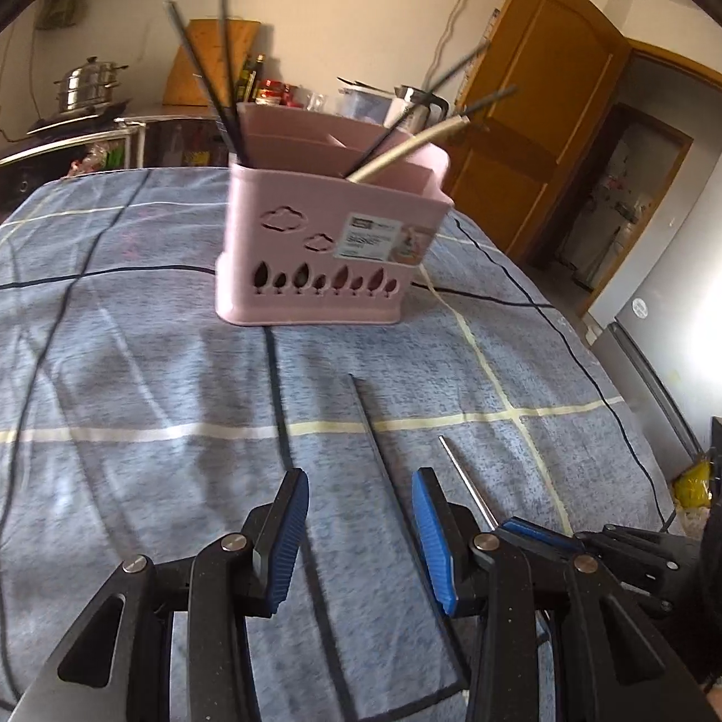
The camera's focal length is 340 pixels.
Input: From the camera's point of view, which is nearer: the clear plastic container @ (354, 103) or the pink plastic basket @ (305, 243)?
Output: The pink plastic basket
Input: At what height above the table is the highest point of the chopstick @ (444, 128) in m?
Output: ~0.16 m
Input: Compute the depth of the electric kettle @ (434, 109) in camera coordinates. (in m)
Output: ~0.92 m
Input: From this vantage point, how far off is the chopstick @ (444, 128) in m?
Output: ~0.14 m
